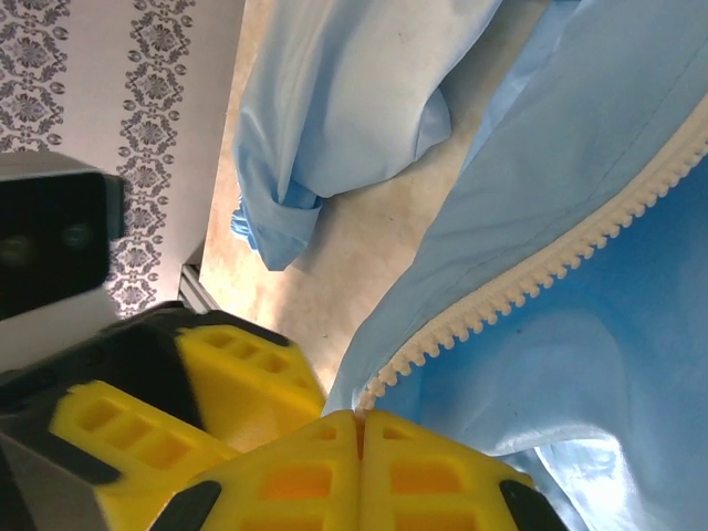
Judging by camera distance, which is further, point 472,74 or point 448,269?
point 472,74

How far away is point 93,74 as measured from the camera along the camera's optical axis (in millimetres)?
528

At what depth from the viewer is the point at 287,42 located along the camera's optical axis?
12.21 inches

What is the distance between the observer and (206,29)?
22.76 inches

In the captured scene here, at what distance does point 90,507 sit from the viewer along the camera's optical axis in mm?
96

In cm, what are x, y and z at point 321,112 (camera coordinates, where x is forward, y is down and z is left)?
(30.2, -11.0, 2.3)

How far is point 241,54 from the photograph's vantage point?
1.733 ft

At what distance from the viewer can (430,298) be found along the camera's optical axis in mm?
97

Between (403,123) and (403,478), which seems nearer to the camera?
(403,478)

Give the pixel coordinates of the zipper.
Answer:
(553,254)

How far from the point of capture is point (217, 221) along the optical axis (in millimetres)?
570

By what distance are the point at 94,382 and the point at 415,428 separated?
0.111m

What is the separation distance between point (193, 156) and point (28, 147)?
194mm

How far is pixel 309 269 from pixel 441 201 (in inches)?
6.28

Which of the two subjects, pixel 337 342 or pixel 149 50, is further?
pixel 149 50

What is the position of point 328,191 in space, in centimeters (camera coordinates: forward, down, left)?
(33.6, -6.0, 2.0)

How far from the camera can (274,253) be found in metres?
0.368

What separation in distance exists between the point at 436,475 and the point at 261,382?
8.1 centimetres
